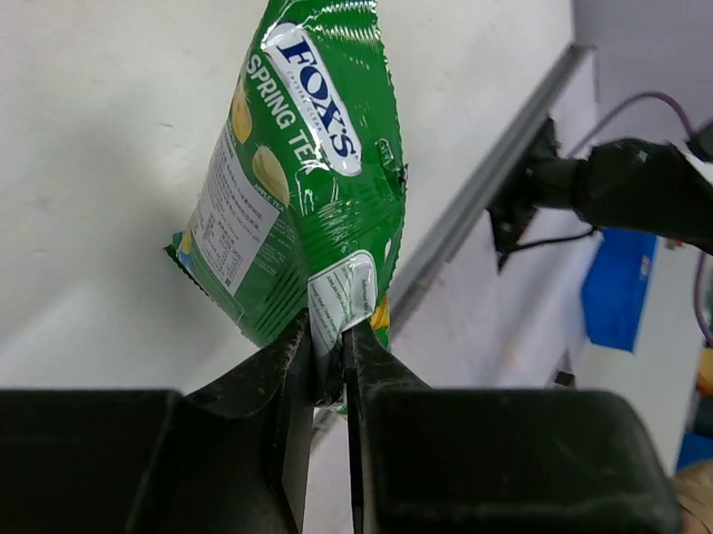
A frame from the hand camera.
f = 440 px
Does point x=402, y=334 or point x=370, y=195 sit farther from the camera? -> Point x=402, y=334 is the farther one.
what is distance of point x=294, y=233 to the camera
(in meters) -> Its depth is about 0.120 meters.
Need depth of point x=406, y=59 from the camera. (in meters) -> That's 0.336 meters.
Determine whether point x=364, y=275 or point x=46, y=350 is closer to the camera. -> Point x=364, y=275 is nearer.
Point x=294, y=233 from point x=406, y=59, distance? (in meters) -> Best guess: 0.271 meters.
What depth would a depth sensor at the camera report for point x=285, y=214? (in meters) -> Maybe 0.123 meters.
